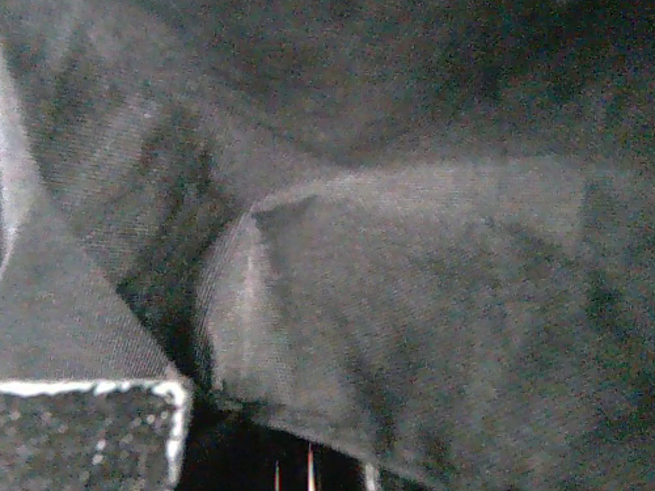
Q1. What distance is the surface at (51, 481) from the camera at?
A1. 0.031 meters.

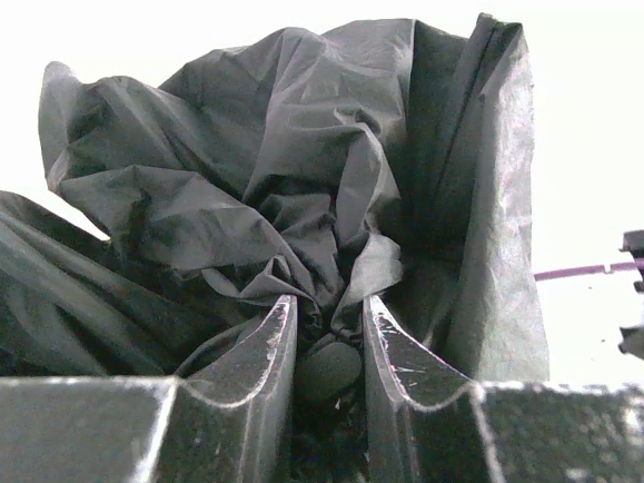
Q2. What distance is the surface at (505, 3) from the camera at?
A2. 0.666 meters.

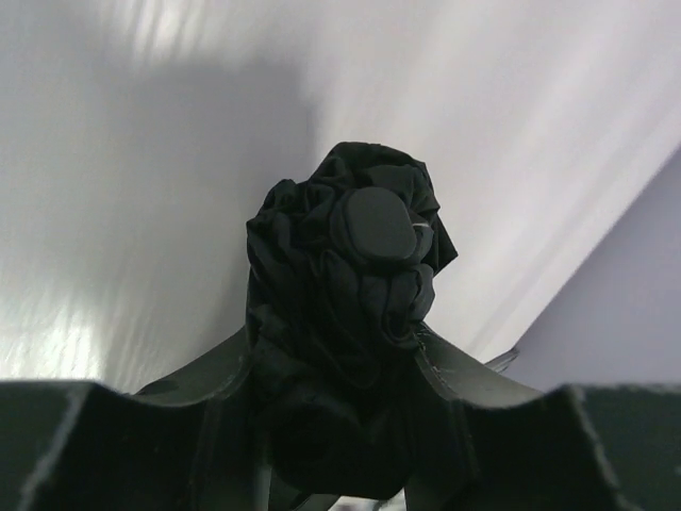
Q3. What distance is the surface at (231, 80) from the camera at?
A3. 0.114 meters.

